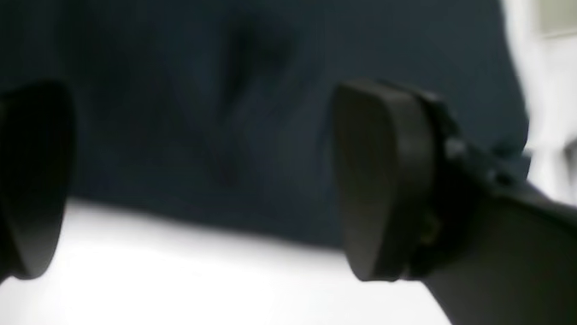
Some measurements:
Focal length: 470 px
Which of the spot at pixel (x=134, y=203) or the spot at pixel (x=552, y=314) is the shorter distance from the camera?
The spot at pixel (x=552, y=314), by the look of it.
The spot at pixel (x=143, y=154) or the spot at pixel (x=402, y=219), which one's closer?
Looks like the spot at pixel (x=402, y=219).
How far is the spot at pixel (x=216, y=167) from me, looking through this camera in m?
That's 0.212 m.
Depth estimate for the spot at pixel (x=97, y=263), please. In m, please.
The spot at pixel (x=97, y=263) sits about 0.170 m away.
